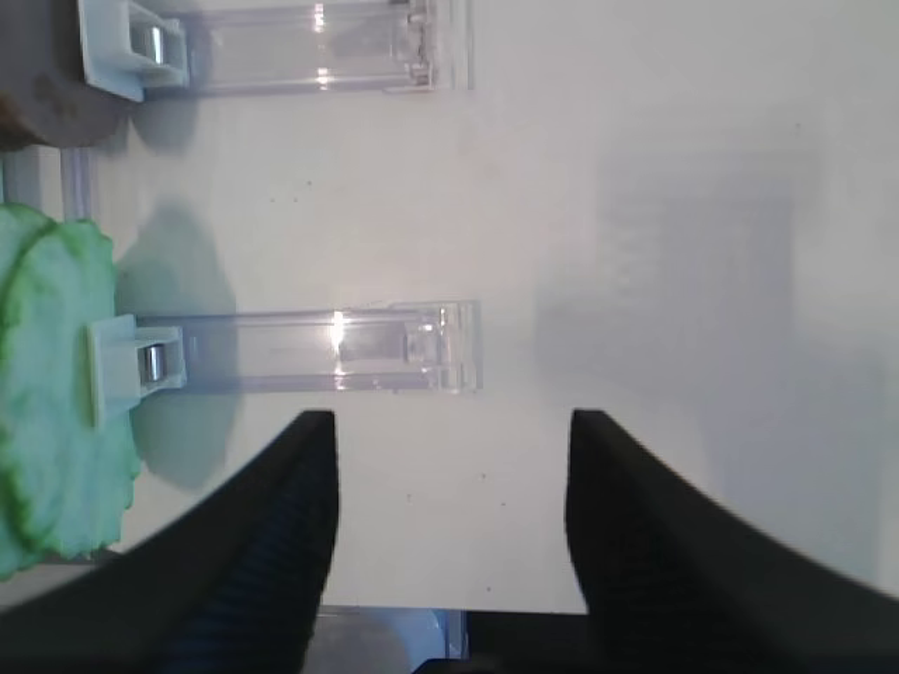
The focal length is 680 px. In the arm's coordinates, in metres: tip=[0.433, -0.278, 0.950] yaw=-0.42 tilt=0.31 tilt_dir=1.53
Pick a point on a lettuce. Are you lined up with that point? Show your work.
Lettuce: at (49, 381)
Where the gripper would land: (496, 340)
Error right in the picture ≈ -0.146 m
Error up in the picture ≈ -0.007 m
Picture right, in the arm's axes = (cos(yaw), sin(yaw)) = (cos(-0.42), sin(-0.42)) = (0.913, -0.408)
Picture up, in the arm's axes = (-sin(yaw), cos(yaw)) = (0.408, 0.913)
Move = error right * picture right + error up * picture up = -0.146 * (0.913, -0.408) + (-0.007) * (0.408, 0.913) = (-0.136, 0.053) m
Target = tip + move = (0.433, -0.278) + (-0.136, 0.053) = (0.297, -0.225) m
Length of the move = sqrt((-0.136)^2 + 0.053^2) = 0.146 m
Lined up (within 0.02 m)? 0.146 >= 0.02, so no
